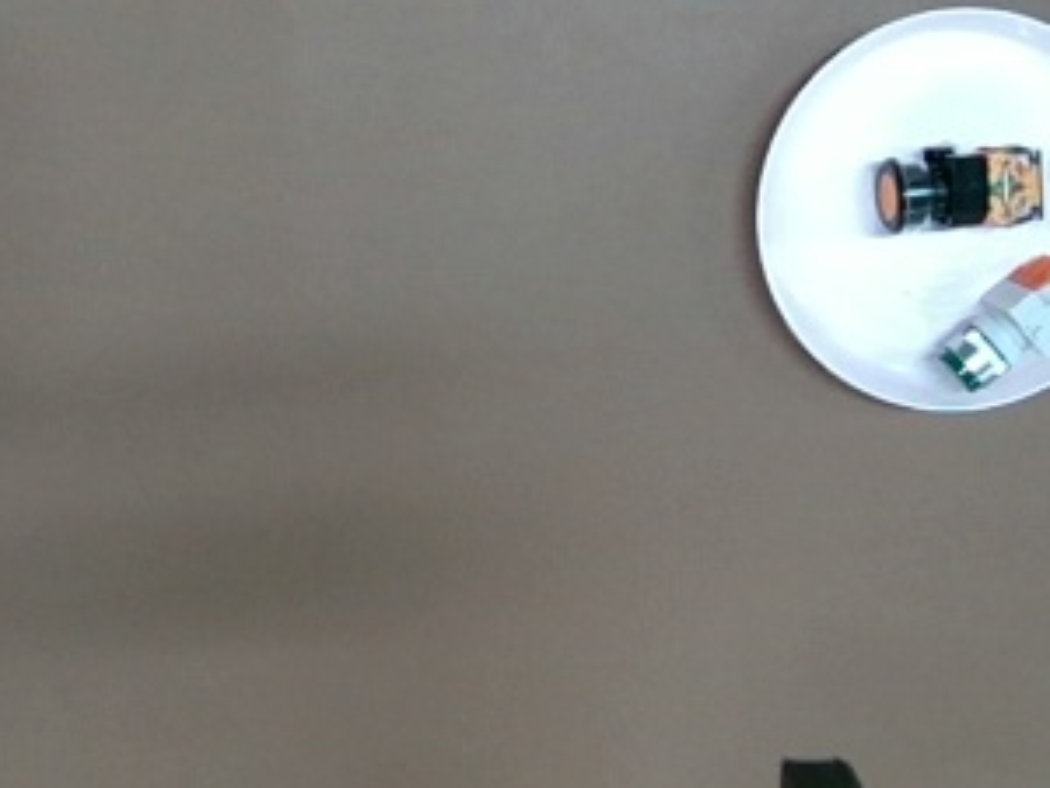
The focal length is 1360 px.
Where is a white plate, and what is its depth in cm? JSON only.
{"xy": [869, 299], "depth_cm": 63.6}
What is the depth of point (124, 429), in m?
0.656
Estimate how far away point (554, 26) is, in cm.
62.6
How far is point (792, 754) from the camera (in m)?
0.671
